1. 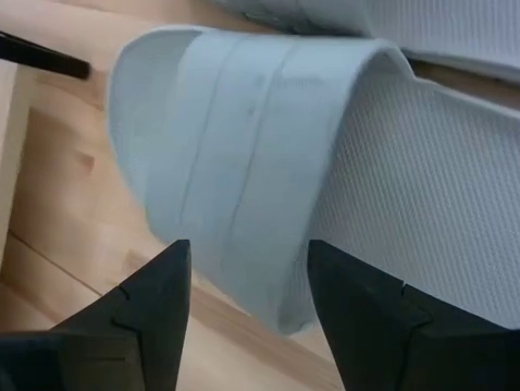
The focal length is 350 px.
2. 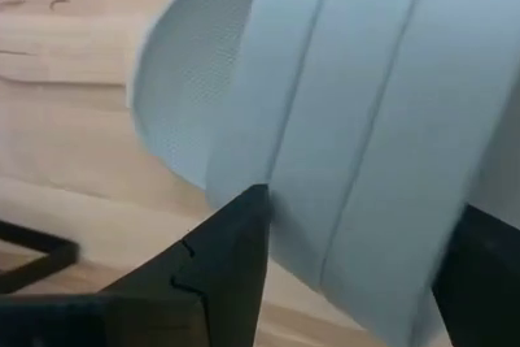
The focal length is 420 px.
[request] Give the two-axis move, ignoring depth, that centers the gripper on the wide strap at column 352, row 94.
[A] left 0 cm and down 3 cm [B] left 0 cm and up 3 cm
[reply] B
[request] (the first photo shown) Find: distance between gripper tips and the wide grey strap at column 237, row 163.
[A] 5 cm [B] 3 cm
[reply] B
